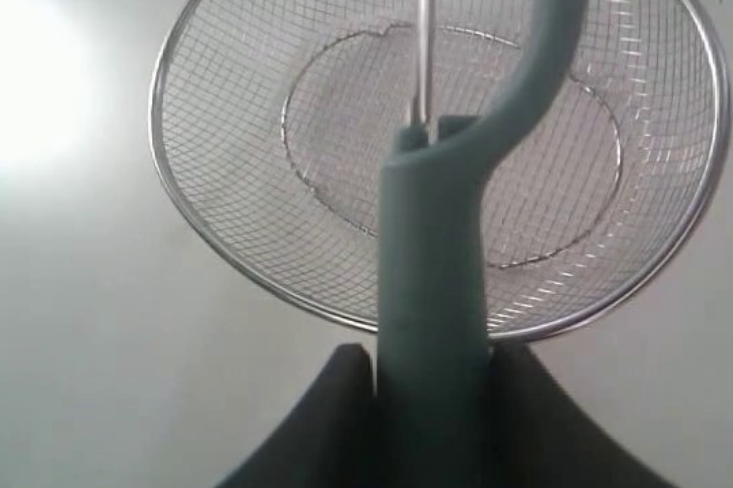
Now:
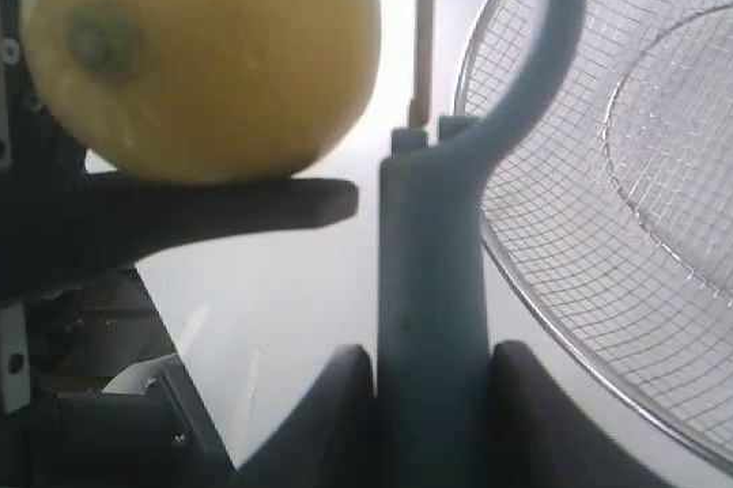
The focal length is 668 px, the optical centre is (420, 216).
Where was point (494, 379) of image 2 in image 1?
on the gripper
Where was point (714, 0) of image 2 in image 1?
[347, 30]
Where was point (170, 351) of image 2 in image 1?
out of view
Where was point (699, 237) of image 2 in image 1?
[354, 197]
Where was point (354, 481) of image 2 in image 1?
on the gripper
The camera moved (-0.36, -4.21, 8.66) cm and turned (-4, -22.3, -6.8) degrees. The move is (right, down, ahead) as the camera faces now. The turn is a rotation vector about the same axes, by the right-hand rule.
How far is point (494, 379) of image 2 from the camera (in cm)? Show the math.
Match in image 1: it moves with the camera, so can't triangulate
Depth ≈ 10.5 cm
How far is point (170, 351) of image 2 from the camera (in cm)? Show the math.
Match in image 1: out of view, so can't triangulate
Depth ≈ 57.6 cm
